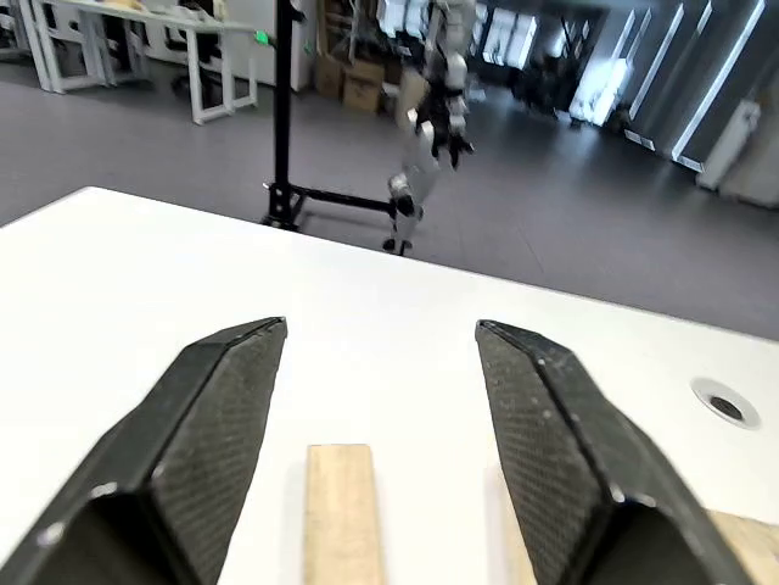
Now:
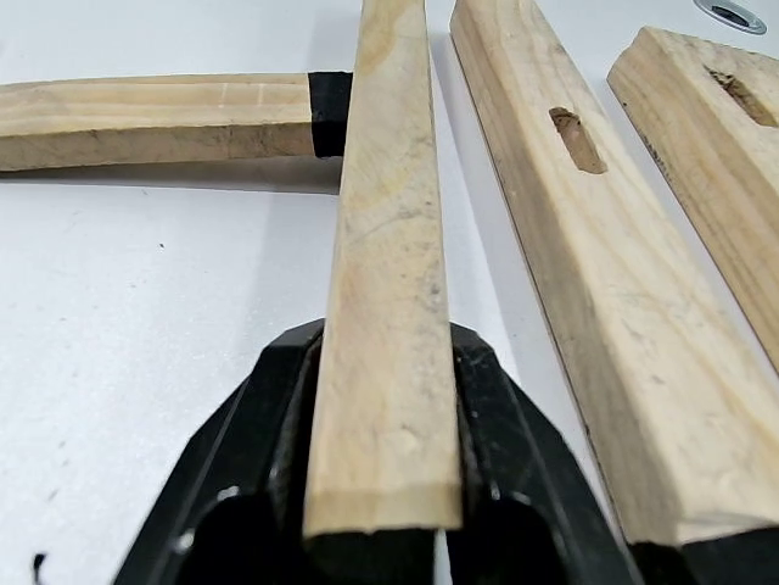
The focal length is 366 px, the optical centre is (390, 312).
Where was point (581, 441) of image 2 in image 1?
out of view
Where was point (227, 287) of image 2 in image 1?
out of view
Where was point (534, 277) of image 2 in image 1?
out of view
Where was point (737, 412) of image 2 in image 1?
out of view
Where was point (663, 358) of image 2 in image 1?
out of view
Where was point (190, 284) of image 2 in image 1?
out of view
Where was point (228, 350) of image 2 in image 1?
out of view
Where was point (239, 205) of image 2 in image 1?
out of view
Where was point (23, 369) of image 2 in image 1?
out of view
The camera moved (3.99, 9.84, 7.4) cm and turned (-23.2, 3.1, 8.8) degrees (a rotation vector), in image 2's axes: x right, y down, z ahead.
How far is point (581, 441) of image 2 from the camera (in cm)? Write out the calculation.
Match in image 1: out of view, so can't triangulate
Estimated depth ≈ 9.2 cm
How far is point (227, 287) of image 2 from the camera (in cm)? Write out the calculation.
Match in image 1: out of view, so can't triangulate
Estimated depth ≈ 10.7 cm
